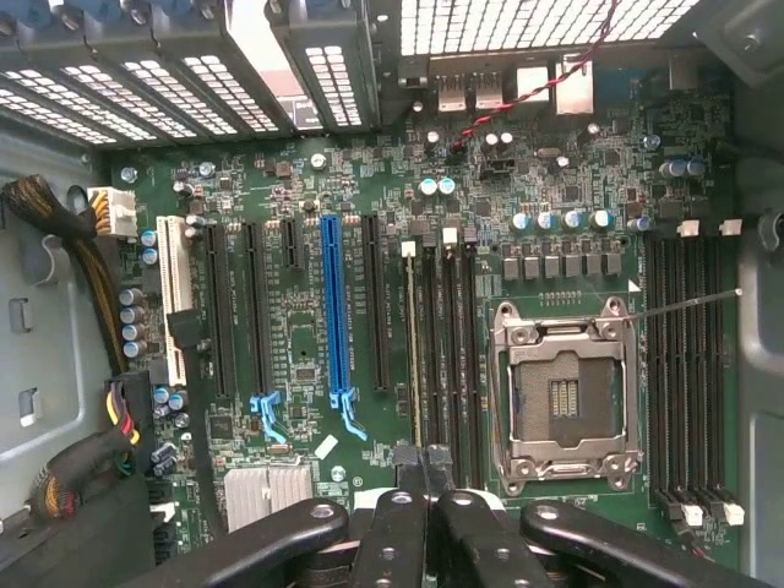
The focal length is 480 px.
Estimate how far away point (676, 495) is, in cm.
24.7
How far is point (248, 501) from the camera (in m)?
0.252
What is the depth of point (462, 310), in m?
0.251
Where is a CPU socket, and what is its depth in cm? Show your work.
Location: (565, 373)
Endpoints: (560, 319), (568, 478)
Size in pixels = √((568 − 560)² + (478 − 319)²) = 159 px
Actual size ≈ 8.4 cm
Depth = focal length × actual size ÷ size in pixels = 480 × 8.4 ÷ 159 = 25.4 cm
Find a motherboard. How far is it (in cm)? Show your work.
Location: (401, 287)
Endpoints: (128, 321), (734, 318)
Size in pixels = √((734 − 128)² + (321 − 318)²) = 606 px
Actual size ≈ 31.7 cm
Depth = focal length × actual size ÷ size in pixels = 480 × 31.7 ÷ 606 = 25.1 cm
